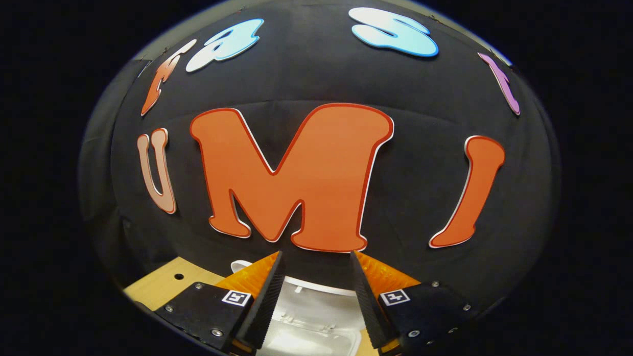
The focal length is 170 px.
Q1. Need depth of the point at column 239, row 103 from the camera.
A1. 22.5 cm

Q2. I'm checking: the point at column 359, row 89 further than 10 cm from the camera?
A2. Yes

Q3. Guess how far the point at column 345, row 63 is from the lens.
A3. 18.9 cm

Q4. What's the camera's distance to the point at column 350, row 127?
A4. 21.3 cm

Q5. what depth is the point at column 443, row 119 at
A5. 18.6 cm

